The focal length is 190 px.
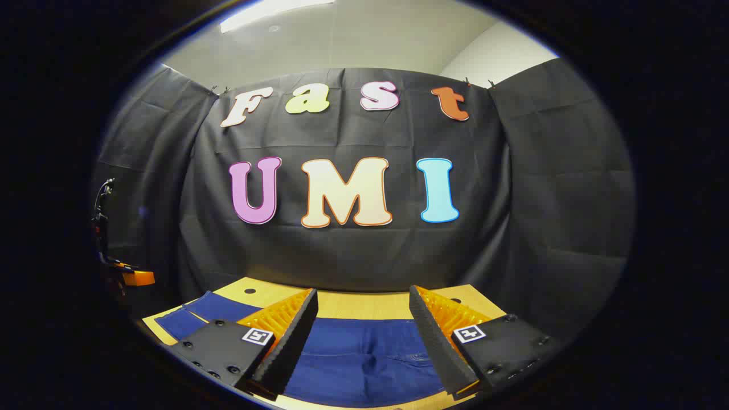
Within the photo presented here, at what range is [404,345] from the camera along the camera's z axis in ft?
1.180

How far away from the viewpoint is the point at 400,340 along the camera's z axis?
1.276 ft

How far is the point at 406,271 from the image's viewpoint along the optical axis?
0.775 metres

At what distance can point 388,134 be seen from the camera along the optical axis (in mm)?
820

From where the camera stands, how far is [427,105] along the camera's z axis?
838 mm

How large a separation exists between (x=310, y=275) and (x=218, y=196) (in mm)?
703

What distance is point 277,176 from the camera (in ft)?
2.613

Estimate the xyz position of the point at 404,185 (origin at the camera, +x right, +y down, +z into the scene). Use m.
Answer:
(0.175, -0.122, 0.802)

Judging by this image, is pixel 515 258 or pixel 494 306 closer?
pixel 494 306

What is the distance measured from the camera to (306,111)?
2.705 ft

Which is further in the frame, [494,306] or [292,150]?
[292,150]

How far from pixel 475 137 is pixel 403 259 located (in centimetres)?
82.9

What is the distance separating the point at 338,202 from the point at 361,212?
112 mm

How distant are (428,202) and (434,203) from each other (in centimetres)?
3.0

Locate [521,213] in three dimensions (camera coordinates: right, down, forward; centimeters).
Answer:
(78.0, 2.1, 66.6)

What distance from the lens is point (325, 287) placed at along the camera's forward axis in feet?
2.576

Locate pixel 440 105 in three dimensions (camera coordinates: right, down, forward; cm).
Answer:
(43.8, -68.6, 83.4)

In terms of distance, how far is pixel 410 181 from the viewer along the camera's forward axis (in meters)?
0.802

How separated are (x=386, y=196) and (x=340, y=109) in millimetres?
580

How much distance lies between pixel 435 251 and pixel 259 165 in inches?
38.06
